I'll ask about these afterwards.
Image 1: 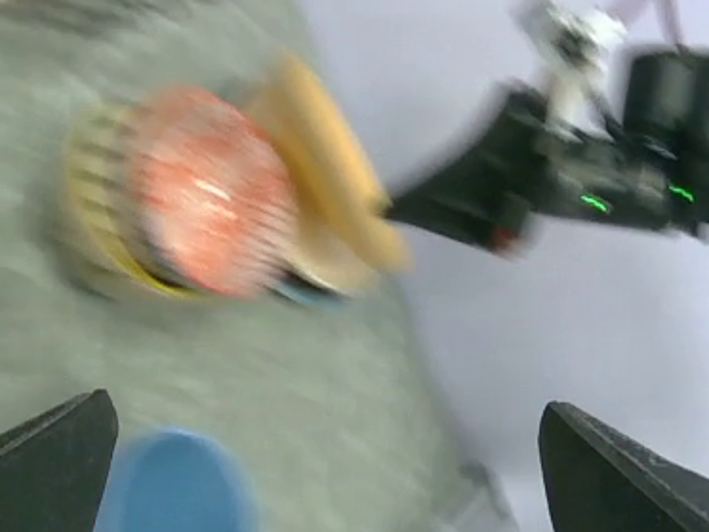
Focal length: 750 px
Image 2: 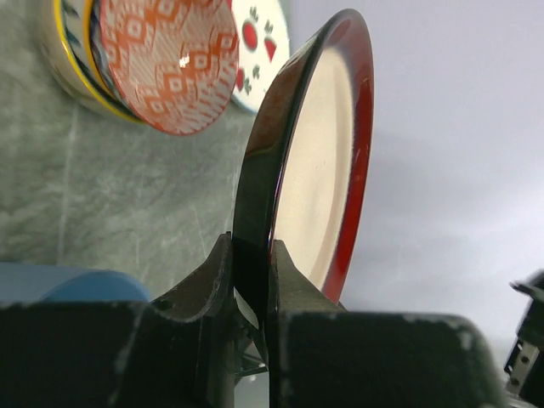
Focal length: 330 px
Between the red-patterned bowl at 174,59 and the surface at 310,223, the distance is 0.173 m.
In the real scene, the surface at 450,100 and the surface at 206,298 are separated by 0.595 m, point to point.
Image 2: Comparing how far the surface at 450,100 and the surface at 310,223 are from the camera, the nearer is the surface at 310,223.
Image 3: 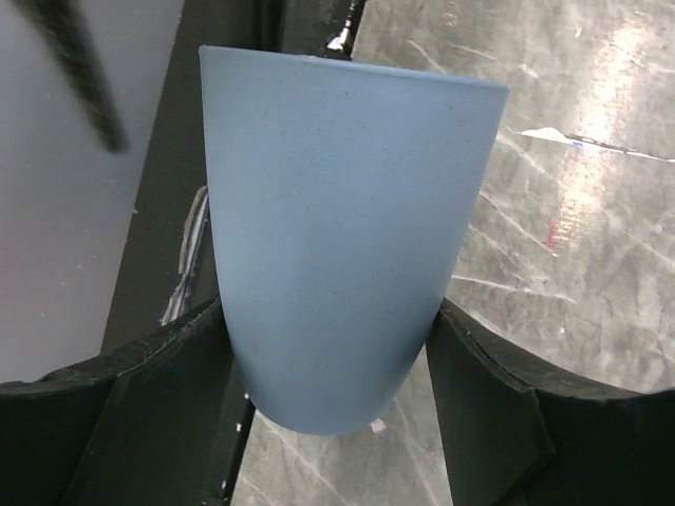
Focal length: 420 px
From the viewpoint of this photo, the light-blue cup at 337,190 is 0.082 m away.
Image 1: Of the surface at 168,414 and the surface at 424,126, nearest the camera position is the surface at 168,414.
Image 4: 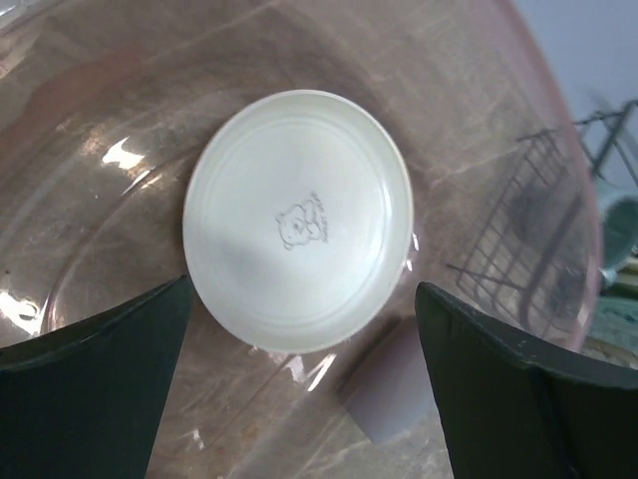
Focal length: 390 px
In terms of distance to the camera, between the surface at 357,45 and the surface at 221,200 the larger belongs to the surface at 357,45.
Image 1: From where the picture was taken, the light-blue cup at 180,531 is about 0.359 m away.
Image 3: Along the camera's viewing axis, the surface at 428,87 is 0.075 m out.
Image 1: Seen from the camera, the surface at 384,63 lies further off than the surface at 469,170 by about 0.362 m.
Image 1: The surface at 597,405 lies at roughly 0.804 m from the camera.
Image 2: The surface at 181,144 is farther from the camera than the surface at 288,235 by 0.176 m.
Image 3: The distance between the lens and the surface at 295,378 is 0.109 m.
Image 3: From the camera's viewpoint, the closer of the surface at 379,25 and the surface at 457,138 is the surface at 457,138.
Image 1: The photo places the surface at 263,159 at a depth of 0.481 m.
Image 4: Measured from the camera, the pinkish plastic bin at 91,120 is 0.251 m away.
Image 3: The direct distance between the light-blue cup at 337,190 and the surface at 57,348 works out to 0.304 m.
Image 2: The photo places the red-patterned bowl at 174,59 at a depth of 0.271 m.
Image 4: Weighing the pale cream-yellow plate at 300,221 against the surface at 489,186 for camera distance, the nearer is the pale cream-yellow plate at 300,221.
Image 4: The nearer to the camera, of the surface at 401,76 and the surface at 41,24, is the surface at 41,24.
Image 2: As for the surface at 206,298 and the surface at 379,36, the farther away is the surface at 379,36.
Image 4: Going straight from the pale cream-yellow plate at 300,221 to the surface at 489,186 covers 0.248 m.
